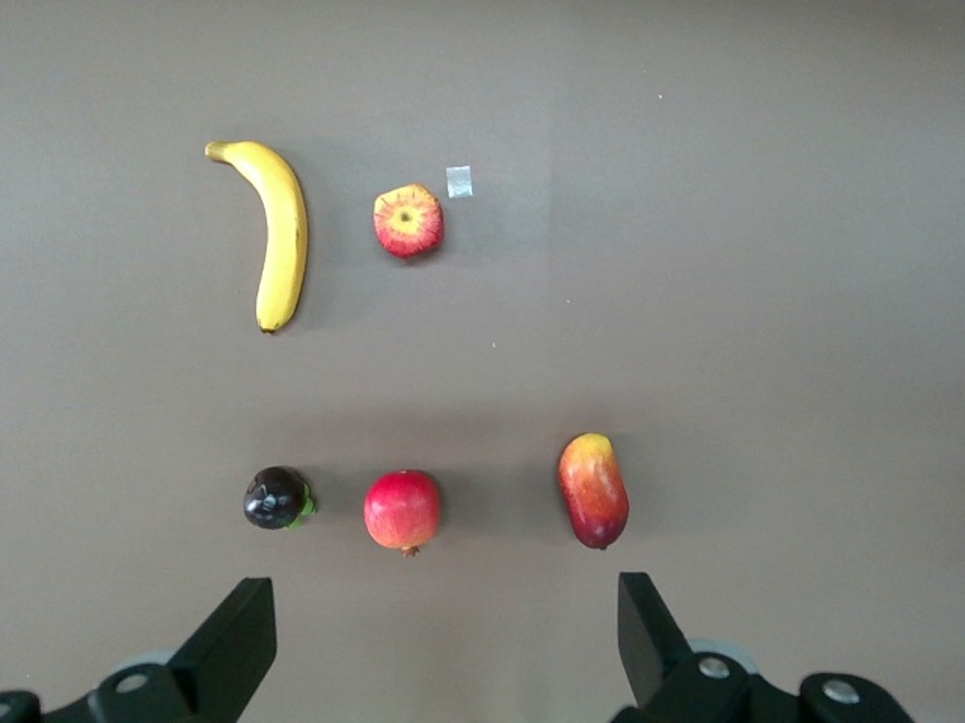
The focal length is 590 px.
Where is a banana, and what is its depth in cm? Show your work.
Location: (257, 161)
Opposite edges: (243, 141), (295, 307)
Size in pixels = √((295 - 243)² + (307 - 141)²) = 174 px
Real size ≈ 16.3 cm
Depth = focal length × real size / size in pixels = 590 × 16.3 / 174 = 55.3 cm
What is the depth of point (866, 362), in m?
0.620
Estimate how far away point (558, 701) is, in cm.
67.9
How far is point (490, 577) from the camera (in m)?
0.652
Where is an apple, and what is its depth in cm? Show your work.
Location: (407, 211)
Opposite edges: (397, 188), (419, 254)
Size in pixels = √((419 - 397)² + (254 - 188)²) = 70 px
Real size ≈ 6.2 cm
Depth = focal length × real size / size in pixels = 590 × 6.2 / 70 = 52.3 cm
